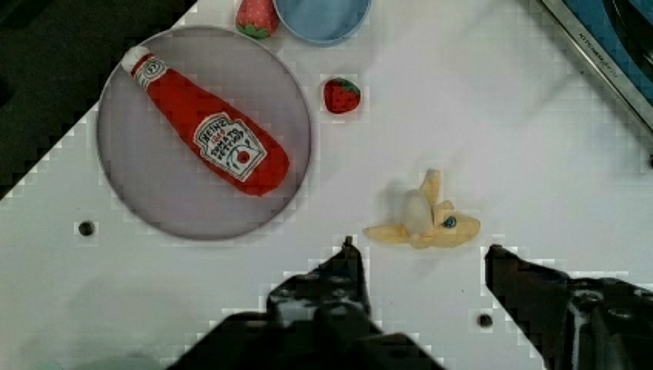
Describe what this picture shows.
Black gripper fingers reach over a white surface holding a red Heinz ketchup bottle on a round greyish-purple plate, two strawberries, a peeled banana and part of a blue bowl.
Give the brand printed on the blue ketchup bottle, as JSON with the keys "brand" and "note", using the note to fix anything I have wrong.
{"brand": "Heinz", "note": "The ketchup bottle is red, not blue."}
How far from the camera would you say the banana near [422, 222] is in cm?
56.6
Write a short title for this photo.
Toy Food on a White Table
Point [492, 236] — depth in cm?
58.7
